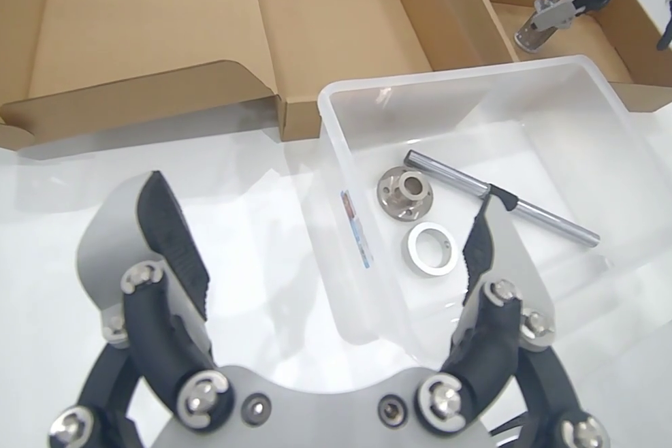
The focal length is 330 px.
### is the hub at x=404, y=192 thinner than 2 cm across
nope

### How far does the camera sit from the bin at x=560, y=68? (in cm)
around 31.7 cm

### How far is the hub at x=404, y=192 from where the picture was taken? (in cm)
around 30.4 cm

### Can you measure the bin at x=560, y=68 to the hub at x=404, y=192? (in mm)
around 206 mm

